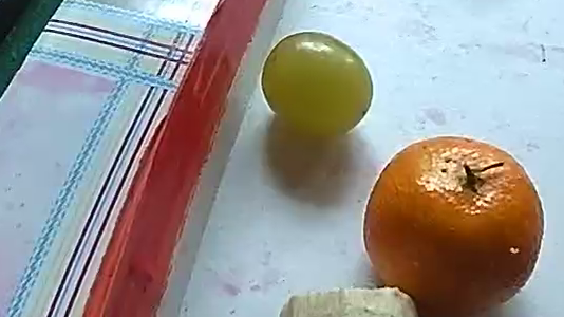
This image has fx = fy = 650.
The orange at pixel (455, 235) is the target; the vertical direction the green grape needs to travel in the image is down.
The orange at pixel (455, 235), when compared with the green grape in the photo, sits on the right.
